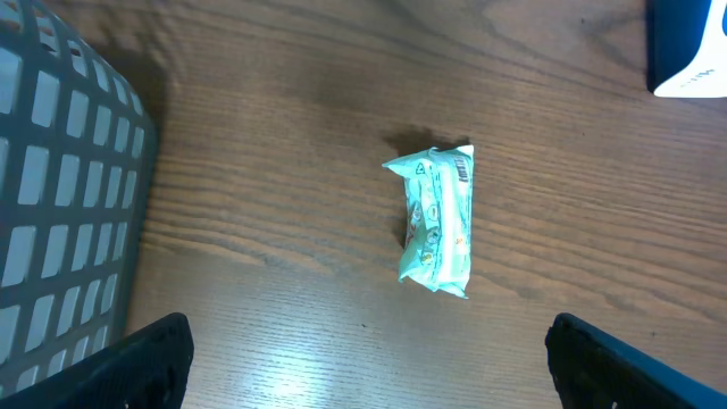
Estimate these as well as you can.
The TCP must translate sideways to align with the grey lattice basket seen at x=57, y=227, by 16 cm left.
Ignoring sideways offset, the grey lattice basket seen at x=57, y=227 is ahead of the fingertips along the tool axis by 9 cm.
